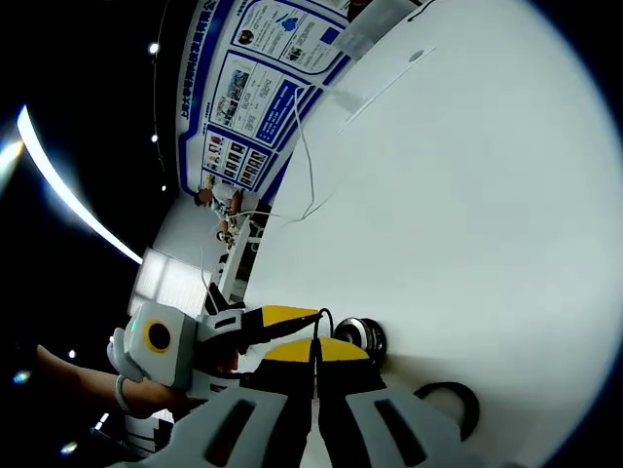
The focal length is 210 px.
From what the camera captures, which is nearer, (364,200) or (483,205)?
(483,205)

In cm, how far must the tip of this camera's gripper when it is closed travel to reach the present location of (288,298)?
18.0

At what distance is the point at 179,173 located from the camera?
333.8 cm

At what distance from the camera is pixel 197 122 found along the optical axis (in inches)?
87.02

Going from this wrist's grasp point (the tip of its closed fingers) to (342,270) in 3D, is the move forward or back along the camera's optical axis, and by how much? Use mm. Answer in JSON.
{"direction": "forward", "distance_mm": 82}

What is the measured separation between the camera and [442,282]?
105mm

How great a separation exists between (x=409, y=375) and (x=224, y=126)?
3.015 meters

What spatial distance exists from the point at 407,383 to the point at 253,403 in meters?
0.095

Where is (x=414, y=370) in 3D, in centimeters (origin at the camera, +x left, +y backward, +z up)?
(-5.9, -9.5, -7.7)

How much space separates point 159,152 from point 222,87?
1.876 m

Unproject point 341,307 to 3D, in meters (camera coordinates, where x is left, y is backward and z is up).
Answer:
(-0.024, -0.184, -0.062)

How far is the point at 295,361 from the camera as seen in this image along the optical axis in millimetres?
75

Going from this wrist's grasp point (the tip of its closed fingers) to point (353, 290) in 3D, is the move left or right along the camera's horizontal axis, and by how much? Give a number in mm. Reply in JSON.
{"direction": "right", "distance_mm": 30}

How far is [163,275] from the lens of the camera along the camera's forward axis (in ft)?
11.296

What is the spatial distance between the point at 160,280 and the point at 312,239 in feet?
14.957

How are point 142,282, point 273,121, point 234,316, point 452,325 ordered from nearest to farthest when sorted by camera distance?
point 452,325 → point 234,316 → point 273,121 → point 142,282

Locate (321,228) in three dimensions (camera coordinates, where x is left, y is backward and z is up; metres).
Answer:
(-0.009, -0.291, 0.017)

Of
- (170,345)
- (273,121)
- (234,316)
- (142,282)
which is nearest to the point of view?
(170,345)

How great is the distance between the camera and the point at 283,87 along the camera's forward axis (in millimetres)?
1725

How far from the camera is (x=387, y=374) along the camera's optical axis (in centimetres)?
10.8

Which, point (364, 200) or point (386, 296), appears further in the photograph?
point (364, 200)

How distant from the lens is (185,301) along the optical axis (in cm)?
349.4

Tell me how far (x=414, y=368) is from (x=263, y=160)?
10.370 feet

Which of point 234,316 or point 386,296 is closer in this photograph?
point 386,296

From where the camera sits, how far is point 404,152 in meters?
0.184

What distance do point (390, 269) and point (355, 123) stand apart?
12.43 inches

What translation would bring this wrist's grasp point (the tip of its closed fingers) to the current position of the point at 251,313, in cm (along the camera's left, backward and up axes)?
(5.8, -3.6, 0.0)
